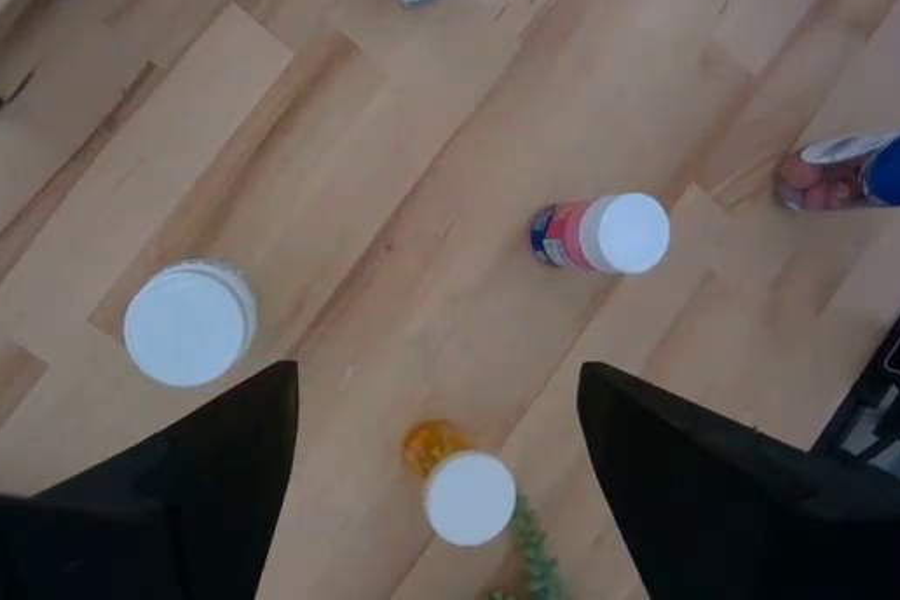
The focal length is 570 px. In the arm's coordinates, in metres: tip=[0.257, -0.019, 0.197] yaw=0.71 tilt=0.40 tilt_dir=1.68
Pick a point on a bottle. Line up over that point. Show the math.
Bottle: at (872, 170)
Spot straight below the gripper: (326, 319)
Gap right in the image ≈ 0.292 m
Gap up in the image ≈ 0.082 m
Image right, in the arm's axes = (cos(yaw), sin(yaw)) = (cos(0.71), sin(0.71)) = (0.758, 0.652)
Image up, in the arm's axes = (-sin(yaw), cos(yaw)) = (-0.652, 0.758)
Move = gap right · image right + gap up · image up = 0.292 · (0.758, 0.652) + 0.082 · (-0.652, 0.758) = (0.168, 0.253) m
New position = tip + move = (0.257, -0.019) + (0.168, 0.253) = (0.425, 0.234) m
Distance to move = √(0.168² + 0.253²) = 0.304 m
Lined up before moving (within 0.02 m)? 0.304 ≥ 0.02, so no
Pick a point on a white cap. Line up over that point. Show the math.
White cap: at (470, 485)
Spot straight below the gripper: (326, 319)
Gap right in the image ≈ 0.063 m
Gap up in the image ≈ -0.078 m
Image right, in the arm's axes = (cos(yaw), sin(yaw)) = (cos(0.71), sin(0.71)) = (0.758, 0.652)
Image up, in the arm's axes = (-sin(yaw), cos(yaw)) = (-0.652, 0.758)
Move = gap right · image right + gap up · image up = 0.063 · (0.758, 0.652) + (-0.078) · (-0.652, 0.758) = (0.099, -0.018) m
New position = tip + move = (0.257, -0.019) + (0.099, -0.018) = (0.356, -0.037) m
Distance to move = √(0.099² + (-0.018)²) = 0.101 m
Lined up before moving (within 0.02 m)? 0.101 ≥ 0.02, so no
